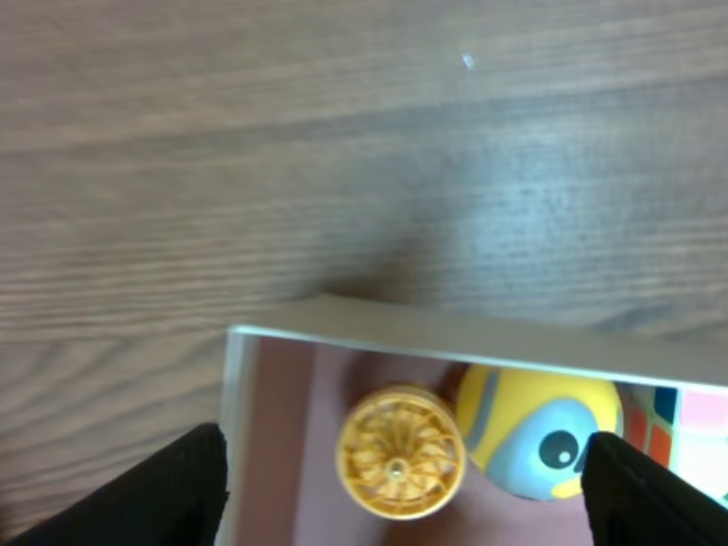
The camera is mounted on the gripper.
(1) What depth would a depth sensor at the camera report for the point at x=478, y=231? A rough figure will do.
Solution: 0.21 m
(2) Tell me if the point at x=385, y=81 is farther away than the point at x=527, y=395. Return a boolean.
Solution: true
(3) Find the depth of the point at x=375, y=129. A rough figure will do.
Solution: 0.21 m
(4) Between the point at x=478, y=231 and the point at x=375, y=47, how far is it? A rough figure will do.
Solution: 0.09 m
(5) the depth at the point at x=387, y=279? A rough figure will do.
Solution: 0.22 m
